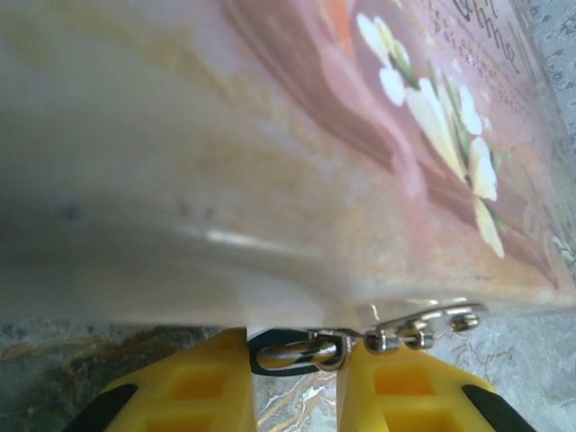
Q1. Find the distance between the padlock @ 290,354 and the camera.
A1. 7.5 centimeters

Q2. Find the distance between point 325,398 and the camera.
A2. 13.3 centimeters

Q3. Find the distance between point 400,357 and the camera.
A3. 7.3 centimeters

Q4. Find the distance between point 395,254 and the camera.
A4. 3.9 centimeters

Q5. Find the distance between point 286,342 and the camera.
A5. 7.9 centimeters

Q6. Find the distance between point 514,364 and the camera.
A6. 26.4 centimeters

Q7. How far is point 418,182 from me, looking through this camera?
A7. 4.2 centimeters

